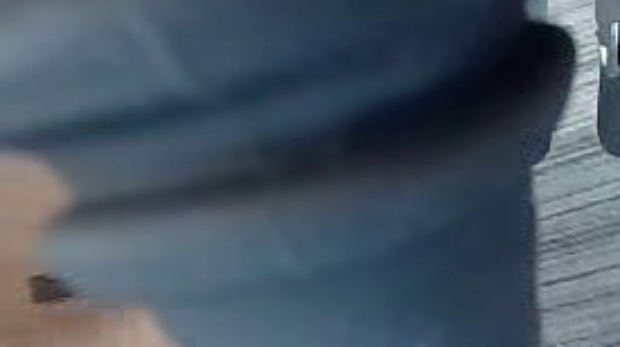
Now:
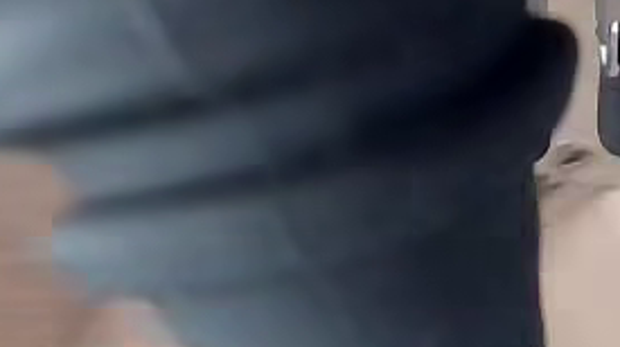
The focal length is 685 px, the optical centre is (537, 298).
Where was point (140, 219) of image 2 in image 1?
on the gripper
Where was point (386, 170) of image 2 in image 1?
on the gripper
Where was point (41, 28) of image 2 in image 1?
on the gripper
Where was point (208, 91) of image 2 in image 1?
on the gripper
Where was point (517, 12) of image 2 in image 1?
on the gripper
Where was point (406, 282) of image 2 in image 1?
on the gripper
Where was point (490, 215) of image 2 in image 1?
on the gripper
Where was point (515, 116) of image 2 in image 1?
on the gripper
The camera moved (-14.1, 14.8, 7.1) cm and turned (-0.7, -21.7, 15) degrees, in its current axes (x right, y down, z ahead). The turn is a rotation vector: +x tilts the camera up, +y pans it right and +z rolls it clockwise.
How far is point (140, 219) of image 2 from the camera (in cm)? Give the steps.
In image 1: it moves with the camera, so can't triangulate
Depth ≈ 5.3 cm
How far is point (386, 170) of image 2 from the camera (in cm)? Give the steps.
In image 1: it moves with the camera, so can't triangulate
Depth ≈ 5.3 cm
